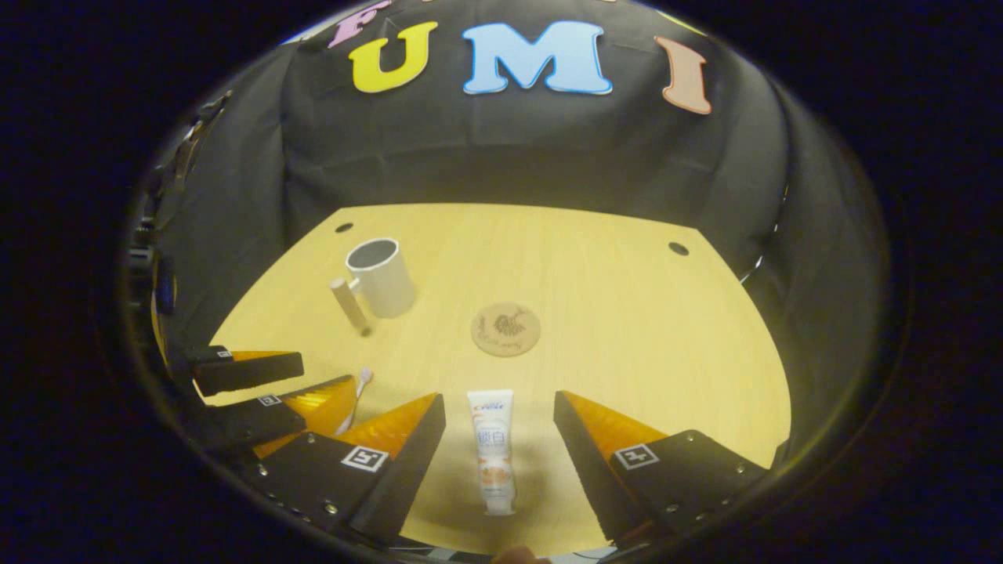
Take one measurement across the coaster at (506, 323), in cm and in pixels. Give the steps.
Actual size ≈ 9.3 cm
Opposite edges: (471, 329), (540, 329)
Apparent size = 540 − 471 = 69 px
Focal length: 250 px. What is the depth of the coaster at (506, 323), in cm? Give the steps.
Distance = focal length × actual size ÷ apparent size = 250 × 9.3 ÷ 69 = 33.7 cm
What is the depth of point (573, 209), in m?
0.675
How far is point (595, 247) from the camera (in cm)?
50.0
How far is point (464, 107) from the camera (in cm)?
53.6
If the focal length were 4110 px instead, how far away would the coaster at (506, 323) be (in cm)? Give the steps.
Distance = focal length × actual size ÷ apparent size = 4110 × 9.3 ÷ 69 = 554.0 cm
